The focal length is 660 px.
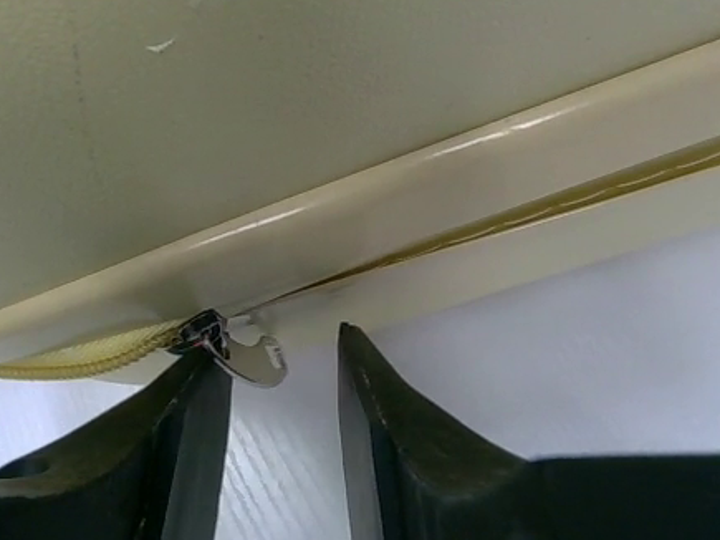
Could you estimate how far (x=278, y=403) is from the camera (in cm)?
22.8

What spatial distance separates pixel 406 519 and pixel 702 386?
0.189m

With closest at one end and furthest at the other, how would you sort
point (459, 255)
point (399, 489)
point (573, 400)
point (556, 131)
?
point (399, 489)
point (556, 131)
point (459, 255)
point (573, 400)

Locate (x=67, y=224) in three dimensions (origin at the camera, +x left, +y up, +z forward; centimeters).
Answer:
(3.9, 0.6, 8.5)

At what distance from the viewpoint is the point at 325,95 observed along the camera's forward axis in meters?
0.078

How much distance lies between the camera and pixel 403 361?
224 millimetres

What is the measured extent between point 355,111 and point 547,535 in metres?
0.060

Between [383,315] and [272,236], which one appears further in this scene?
[383,315]

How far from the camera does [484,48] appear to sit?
78mm

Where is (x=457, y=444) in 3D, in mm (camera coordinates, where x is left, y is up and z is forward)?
(-12, -22, 84)

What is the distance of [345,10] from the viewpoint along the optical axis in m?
0.069

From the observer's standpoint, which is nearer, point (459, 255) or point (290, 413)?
point (459, 255)

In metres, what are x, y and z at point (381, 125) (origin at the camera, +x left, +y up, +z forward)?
(-0.003, 0.019, 0.084)

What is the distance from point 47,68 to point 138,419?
0.159ft

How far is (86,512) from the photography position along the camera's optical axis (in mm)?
55

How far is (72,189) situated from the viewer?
0.080m

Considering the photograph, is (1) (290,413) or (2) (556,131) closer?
(2) (556,131)

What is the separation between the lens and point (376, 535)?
6.7cm

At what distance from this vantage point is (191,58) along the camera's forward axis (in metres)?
0.069

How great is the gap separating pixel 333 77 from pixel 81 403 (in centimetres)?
20.9

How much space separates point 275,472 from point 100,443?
0.477 feet

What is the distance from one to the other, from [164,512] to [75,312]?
36 mm

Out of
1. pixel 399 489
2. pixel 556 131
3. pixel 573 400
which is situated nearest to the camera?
pixel 399 489
